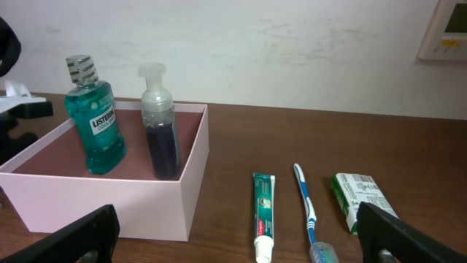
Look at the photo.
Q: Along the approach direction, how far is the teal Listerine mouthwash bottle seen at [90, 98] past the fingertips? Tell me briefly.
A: Approximately 9.3 in.
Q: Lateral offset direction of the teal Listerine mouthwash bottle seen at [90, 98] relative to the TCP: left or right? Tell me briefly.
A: Should be left.
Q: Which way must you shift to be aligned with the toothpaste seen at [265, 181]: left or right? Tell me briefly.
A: I'd say right.
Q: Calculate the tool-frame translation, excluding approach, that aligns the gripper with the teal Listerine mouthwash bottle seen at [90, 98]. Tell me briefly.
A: It's 7.6 in left and 0.9 in down.
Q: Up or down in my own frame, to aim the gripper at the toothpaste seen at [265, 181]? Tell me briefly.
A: Go down.
